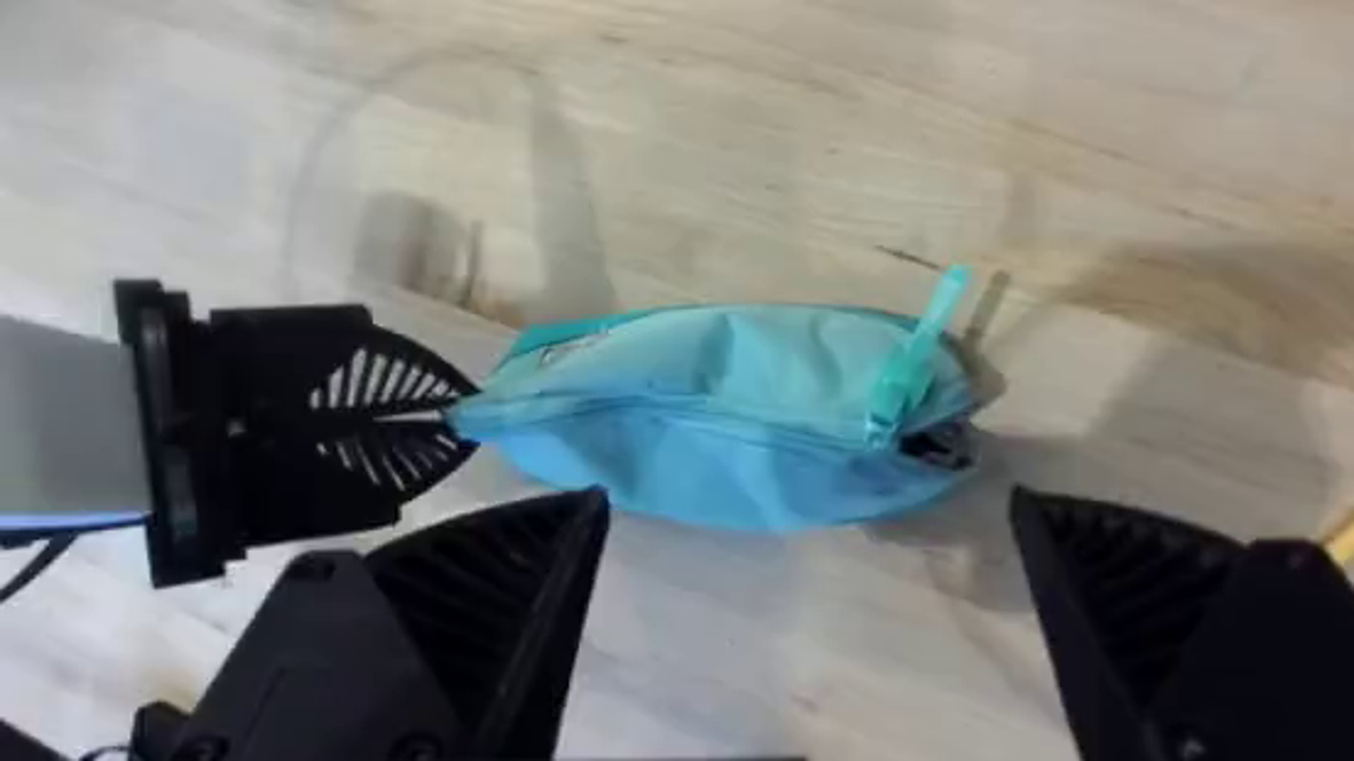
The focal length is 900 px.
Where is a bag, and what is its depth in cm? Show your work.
Position in the image: (754, 418)
Opposite edges: (501, 450), (970, 386)
Span in pixels = √((970 − 501)² + (450 − 386)²) = 473 px
Actual span ≈ 18.8 cm
Depth = focal length × actual span ÷ span in pixels = 900 × 18.8 ÷ 473 = 35.8 cm
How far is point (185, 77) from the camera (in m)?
0.498
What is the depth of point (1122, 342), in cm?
37.0
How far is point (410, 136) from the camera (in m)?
0.460
